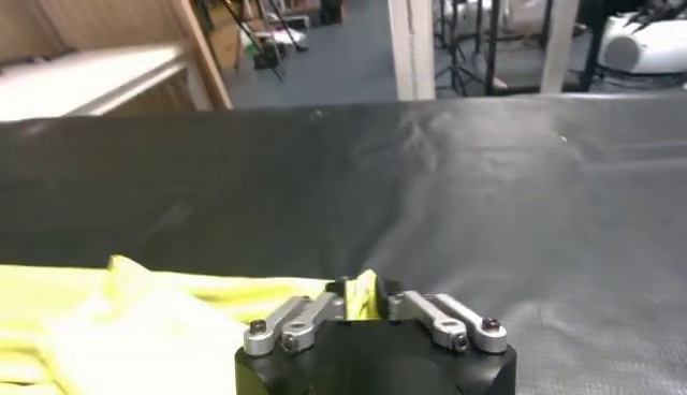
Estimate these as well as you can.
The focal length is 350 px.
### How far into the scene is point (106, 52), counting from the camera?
approx. 124.2 centimetres

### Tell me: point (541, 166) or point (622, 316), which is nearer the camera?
point (622, 316)

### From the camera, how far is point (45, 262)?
approx. 33.3 centimetres

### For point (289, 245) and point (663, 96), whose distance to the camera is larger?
point (663, 96)

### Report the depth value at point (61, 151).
approx. 54.4 centimetres

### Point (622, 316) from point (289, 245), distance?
approx. 22.8 centimetres

